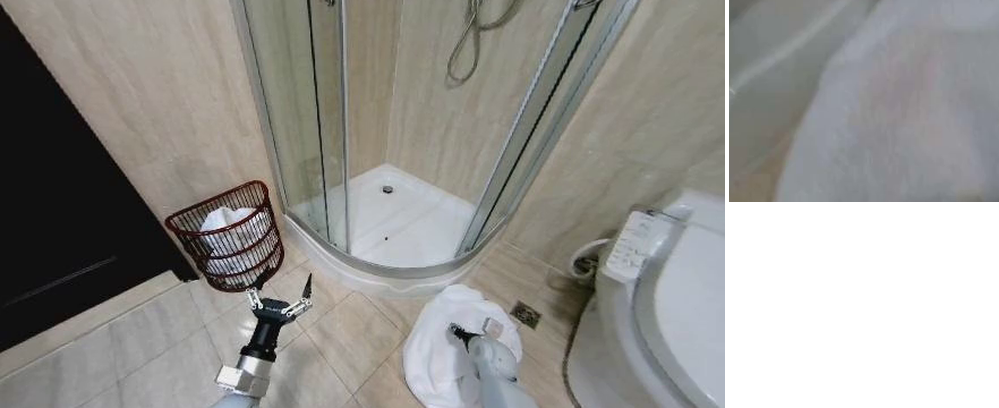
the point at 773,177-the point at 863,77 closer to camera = the point at 863,77
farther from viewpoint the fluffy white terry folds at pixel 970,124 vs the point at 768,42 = the point at 768,42
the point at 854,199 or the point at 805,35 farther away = the point at 805,35
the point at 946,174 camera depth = 21.0cm
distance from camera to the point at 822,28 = 37.2cm
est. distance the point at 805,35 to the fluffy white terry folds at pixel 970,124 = 22.6cm
